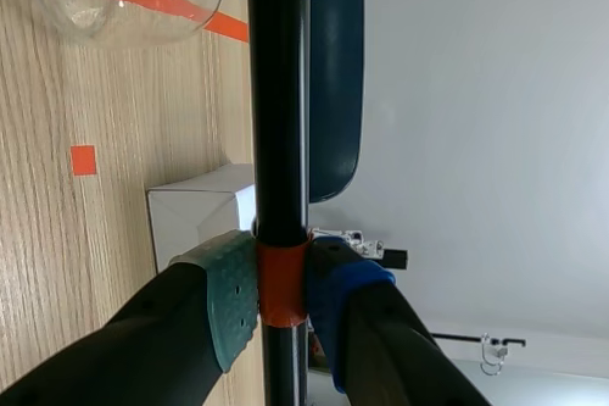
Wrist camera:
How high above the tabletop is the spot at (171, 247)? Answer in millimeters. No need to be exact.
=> It's 17 mm up.
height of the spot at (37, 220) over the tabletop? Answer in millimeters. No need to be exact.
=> It's 0 mm up.
